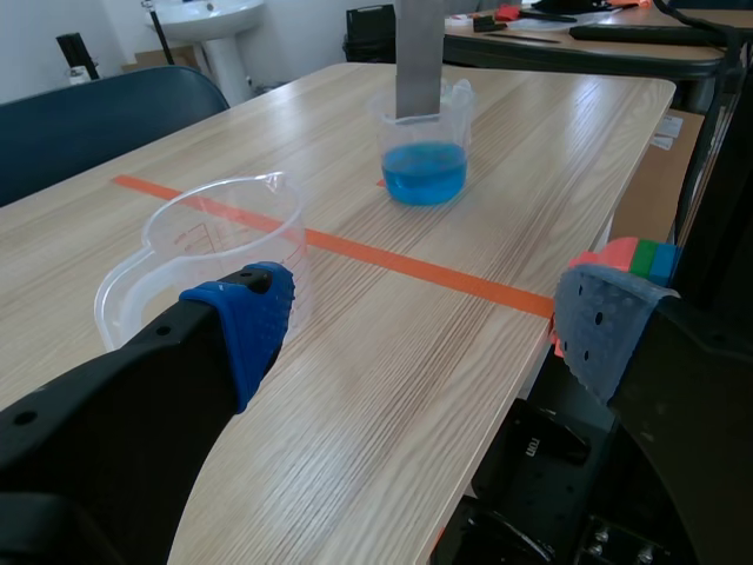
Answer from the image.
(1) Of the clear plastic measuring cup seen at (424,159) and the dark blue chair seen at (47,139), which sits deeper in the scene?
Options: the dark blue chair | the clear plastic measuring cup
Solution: the dark blue chair
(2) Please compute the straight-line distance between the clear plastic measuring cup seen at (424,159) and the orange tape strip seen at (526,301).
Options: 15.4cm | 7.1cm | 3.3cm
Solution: 15.4cm
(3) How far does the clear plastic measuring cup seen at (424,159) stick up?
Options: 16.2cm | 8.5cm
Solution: 8.5cm
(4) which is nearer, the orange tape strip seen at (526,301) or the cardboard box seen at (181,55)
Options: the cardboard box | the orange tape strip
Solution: the orange tape strip
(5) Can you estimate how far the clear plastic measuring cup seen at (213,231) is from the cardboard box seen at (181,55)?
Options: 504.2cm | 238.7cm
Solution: 238.7cm
